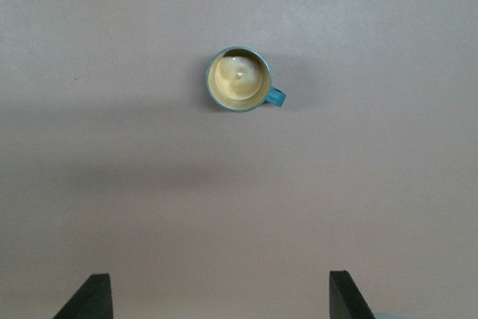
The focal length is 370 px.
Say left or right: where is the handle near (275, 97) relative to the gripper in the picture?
right
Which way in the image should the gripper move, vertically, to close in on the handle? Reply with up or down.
up
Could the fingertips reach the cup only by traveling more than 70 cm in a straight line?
no
